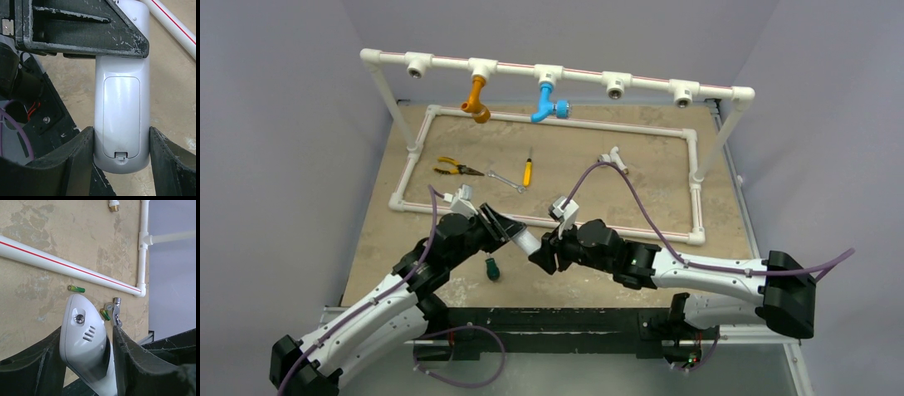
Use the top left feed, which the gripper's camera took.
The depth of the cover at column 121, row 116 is five inches.
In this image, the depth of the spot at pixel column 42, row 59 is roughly eighteen inches.
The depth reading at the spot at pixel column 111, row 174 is eleven inches.
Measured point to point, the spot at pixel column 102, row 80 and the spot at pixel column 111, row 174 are eight inches apart.
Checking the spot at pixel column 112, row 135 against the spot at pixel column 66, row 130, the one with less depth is the spot at pixel column 112, row 135.
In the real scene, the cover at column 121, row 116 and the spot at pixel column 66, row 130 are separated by ten inches, point to point.
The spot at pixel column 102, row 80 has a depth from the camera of five inches.
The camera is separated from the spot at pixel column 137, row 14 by five inches.
